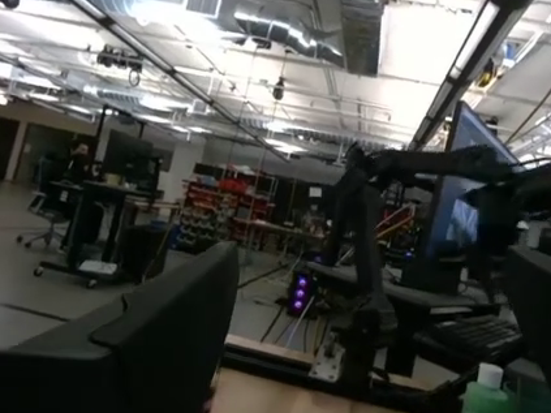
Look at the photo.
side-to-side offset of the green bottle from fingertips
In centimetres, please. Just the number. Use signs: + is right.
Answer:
+14.5
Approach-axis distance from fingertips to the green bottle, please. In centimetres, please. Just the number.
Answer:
25.7
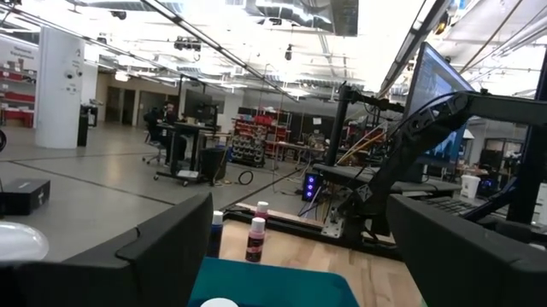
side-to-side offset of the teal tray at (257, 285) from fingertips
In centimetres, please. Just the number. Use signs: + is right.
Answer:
-3.9
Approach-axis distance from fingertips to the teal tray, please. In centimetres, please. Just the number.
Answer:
22.6
